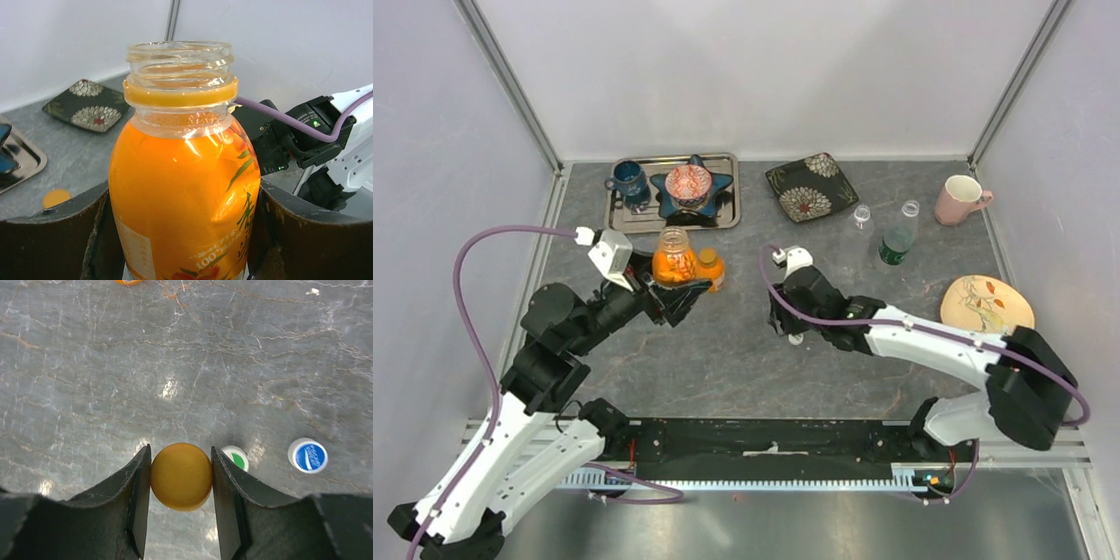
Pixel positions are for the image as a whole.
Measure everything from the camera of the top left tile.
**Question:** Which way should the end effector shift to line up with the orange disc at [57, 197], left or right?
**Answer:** left

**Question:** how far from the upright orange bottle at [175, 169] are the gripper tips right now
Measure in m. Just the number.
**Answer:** 0.075

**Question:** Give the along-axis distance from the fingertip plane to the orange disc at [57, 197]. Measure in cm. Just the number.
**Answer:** 7.5

